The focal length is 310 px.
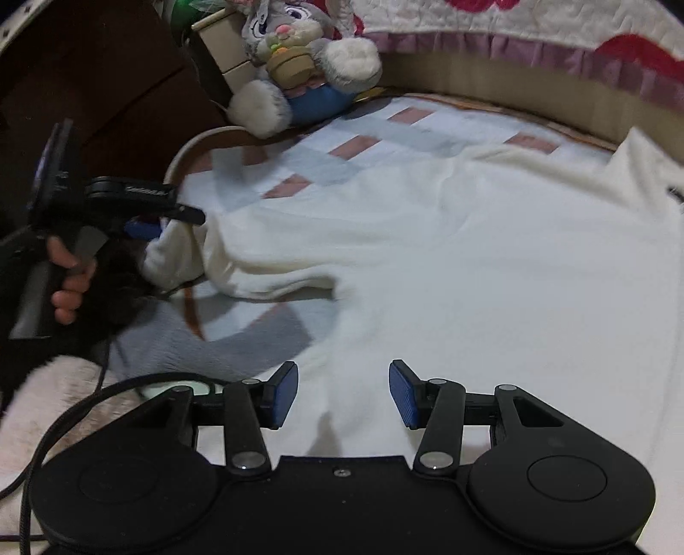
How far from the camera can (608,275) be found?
0.185 m

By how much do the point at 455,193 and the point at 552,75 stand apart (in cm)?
27.5

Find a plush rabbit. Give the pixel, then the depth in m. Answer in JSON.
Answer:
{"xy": [295, 56], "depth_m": 0.474}

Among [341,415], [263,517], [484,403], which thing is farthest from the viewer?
[341,415]

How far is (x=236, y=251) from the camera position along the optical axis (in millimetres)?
346

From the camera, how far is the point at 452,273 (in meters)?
0.254

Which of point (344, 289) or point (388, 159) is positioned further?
point (388, 159)

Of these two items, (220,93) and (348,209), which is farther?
(220,93)

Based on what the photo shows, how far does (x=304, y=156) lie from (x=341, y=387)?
1.471ft

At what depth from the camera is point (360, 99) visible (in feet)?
2.094

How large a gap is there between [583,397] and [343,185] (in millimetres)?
367

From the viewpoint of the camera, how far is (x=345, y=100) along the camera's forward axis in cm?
58.5

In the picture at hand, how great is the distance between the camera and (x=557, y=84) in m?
0.301

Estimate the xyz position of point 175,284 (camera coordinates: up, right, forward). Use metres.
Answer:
(0.014, -0.197, 0.350)

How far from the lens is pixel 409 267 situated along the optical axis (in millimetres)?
277

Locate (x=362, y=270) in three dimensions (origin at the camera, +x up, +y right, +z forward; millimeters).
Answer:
(23, 22, 293)

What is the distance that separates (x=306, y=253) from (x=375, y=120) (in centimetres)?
36.1

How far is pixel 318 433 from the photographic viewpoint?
20.5 cm
